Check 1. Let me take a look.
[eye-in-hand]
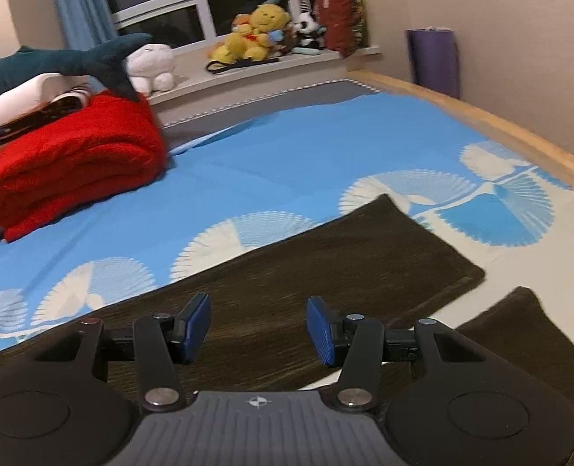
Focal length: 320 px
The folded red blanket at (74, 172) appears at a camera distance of 74.3 cm.
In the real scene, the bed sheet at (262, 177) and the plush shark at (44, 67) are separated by 80.4 cm, point to point.
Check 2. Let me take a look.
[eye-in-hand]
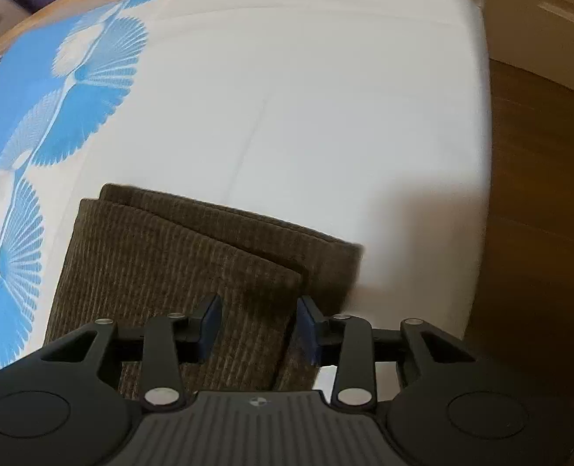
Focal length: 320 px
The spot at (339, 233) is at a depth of 21.7 cm.
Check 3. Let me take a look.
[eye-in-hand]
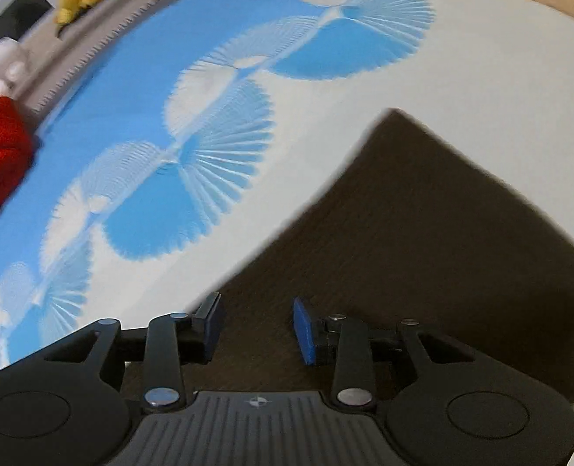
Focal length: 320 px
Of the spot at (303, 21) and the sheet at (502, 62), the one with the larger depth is the spot at (303, 21).
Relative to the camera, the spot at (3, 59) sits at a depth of 77.4 cm.
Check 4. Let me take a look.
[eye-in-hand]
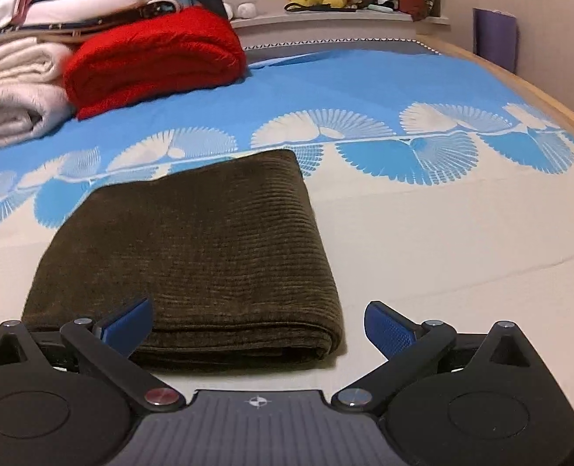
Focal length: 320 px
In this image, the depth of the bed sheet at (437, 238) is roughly 38.6 cm.
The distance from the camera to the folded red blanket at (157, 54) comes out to 81.1 cm.
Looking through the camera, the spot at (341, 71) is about 93.4 cm away.
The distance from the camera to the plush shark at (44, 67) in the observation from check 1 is 72.5 cm.
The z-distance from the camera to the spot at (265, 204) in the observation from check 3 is 29.2 cm.
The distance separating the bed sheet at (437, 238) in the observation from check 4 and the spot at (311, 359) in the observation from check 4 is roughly 22.6 cm.
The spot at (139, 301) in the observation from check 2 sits 20.2 cm from the camera.
